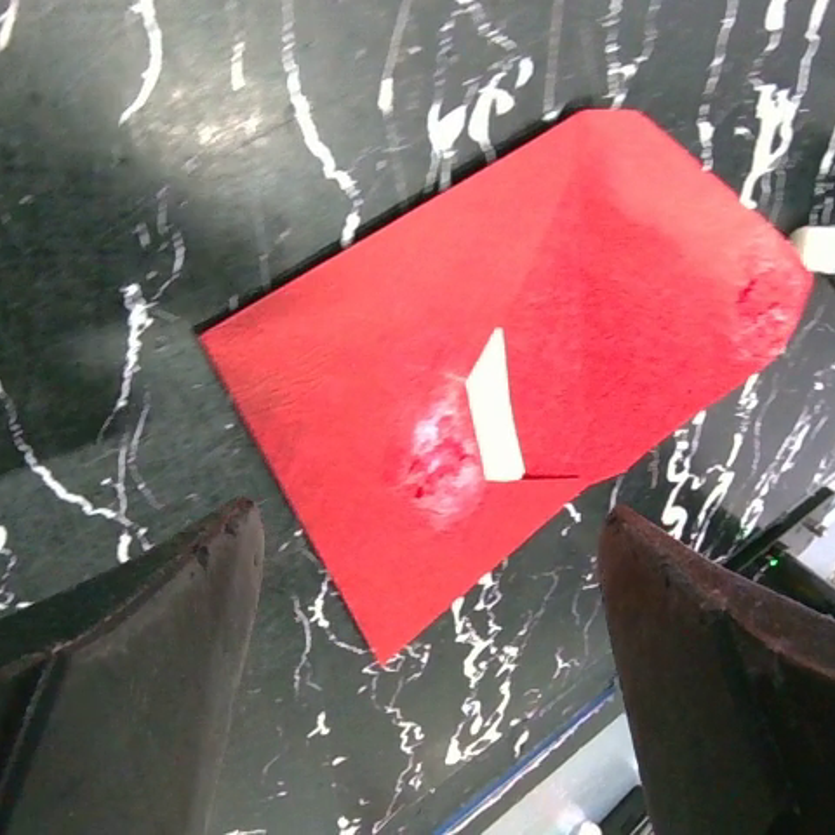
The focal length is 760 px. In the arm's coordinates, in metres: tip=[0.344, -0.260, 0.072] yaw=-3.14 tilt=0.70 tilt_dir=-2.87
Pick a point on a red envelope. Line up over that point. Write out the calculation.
Red envelope: at (592, 253)
Spot straight below the gripper: (293, 391)
Offset right in the picture ≈ 0.102 m
Offset up in the picture ≈ 0.004 m
Picture right, in the arm's axes = (cos(yaw), sin(yaw)) = (cos(-3.14), sin(-3.14)) = (-1.000, -0.002)
Picture up, in the arm's axes = (-sin(yaw), cos(yaw)) = (0.002, -1.000)
Move = offset right * picture right + offset up * picture up = 0.102 * (-1.000, -0.002) + 0.004 * (0.002, -1.000) = (-0.102, -0.004) m
New position = tip + move = (0.344, -0.260) + (-0.102, -0.004) = (0.242, -0.264) m
Distance to move = sqrt((-0.102)^2 + (-0.004)^2) = 0.102 m
Lined up already (within 0.02 m)? 0.102 >= 0.02, so no
